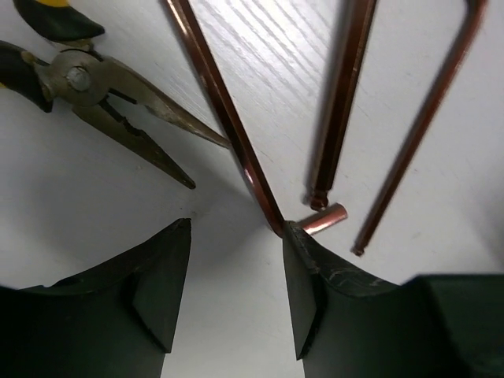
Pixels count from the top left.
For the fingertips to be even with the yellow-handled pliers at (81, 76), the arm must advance 1.6 cm.
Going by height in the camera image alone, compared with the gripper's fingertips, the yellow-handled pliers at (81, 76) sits higher.
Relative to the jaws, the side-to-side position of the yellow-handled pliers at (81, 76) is 5.2 cm left.
